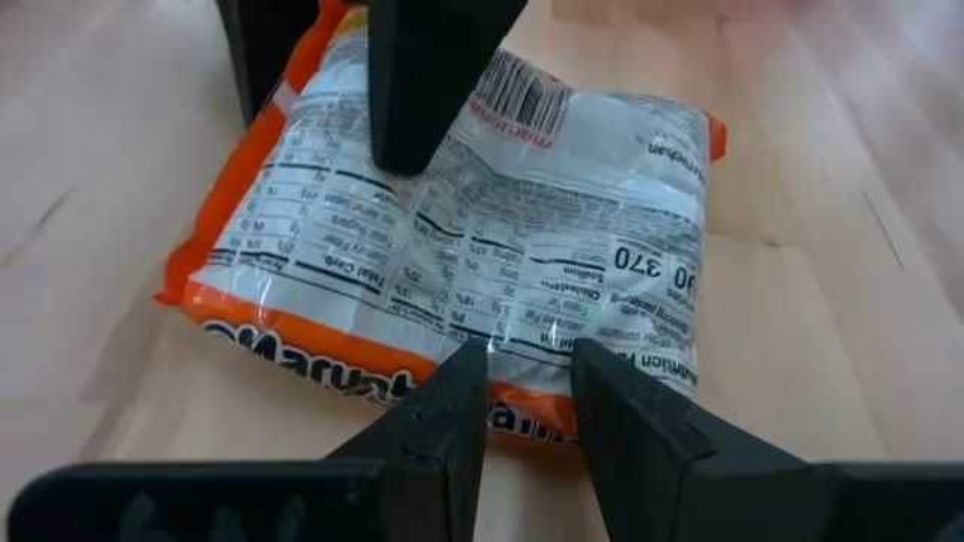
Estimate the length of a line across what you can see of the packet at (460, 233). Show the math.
Real size: about 12.0 cm
Endpoints: (227, 162), (694, 304)
Size in pixels = sqrt((694 - 227)^2 + (304 - 162)^2) = 488 px
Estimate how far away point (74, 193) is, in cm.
13.6
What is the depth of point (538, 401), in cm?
10.5
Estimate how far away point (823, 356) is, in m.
0.140
